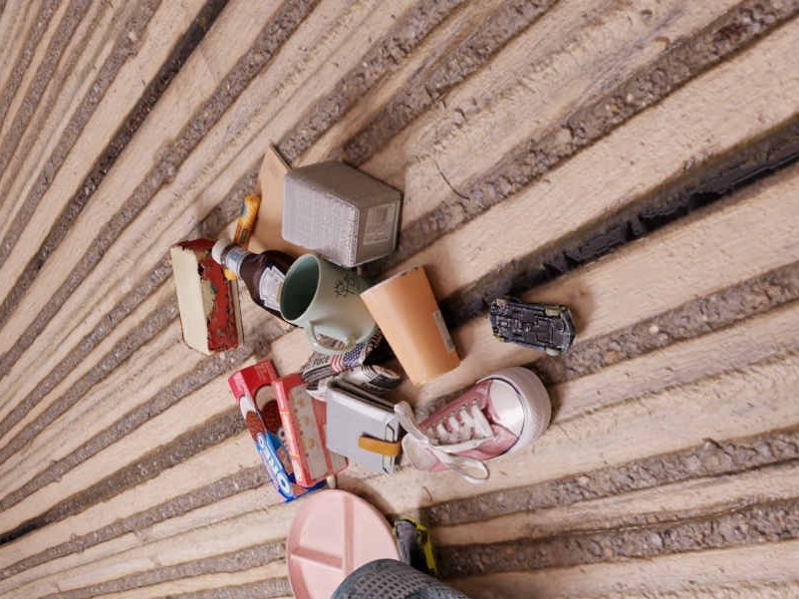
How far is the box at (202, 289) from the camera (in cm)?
137.8
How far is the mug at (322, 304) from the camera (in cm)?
107.4
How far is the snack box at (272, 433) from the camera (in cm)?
134.7
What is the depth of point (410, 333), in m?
0.992
